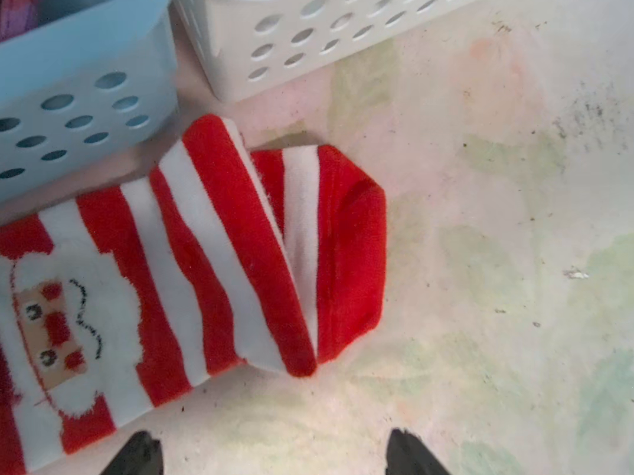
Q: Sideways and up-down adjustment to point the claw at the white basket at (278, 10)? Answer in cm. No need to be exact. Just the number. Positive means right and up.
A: (0, 8)
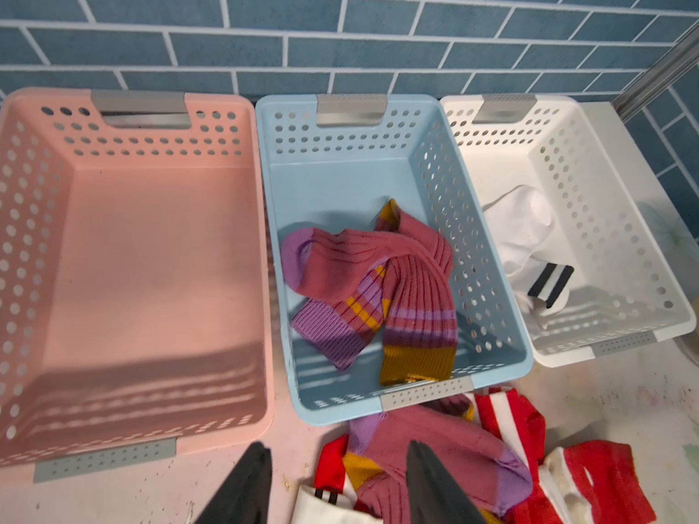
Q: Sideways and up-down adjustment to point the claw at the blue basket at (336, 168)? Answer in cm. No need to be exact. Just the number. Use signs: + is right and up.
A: (0, 2)
